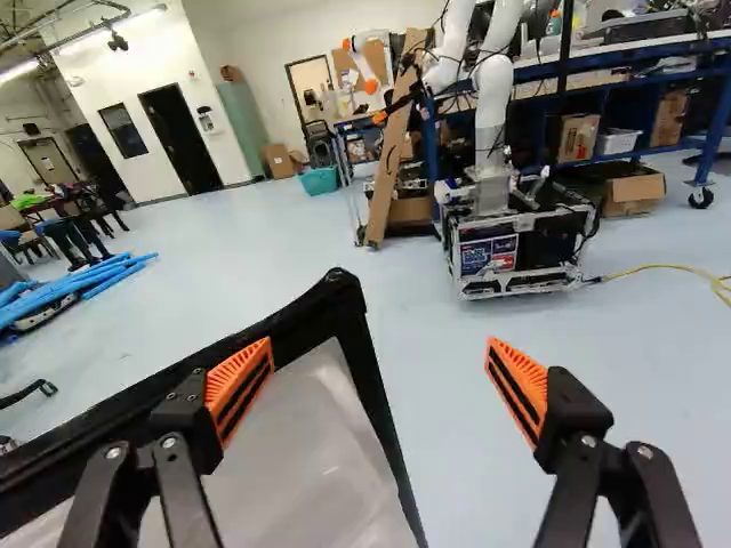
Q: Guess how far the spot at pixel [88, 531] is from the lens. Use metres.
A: 0.08 m
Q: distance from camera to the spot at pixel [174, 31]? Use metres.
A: 4.46 m
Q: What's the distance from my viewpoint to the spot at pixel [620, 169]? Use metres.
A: 1.85 m
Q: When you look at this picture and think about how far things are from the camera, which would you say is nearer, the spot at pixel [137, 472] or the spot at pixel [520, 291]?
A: The spot at pixel [137, 472]
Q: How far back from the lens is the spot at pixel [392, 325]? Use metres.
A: 1.36 m
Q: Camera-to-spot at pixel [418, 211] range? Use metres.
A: 2.10 m
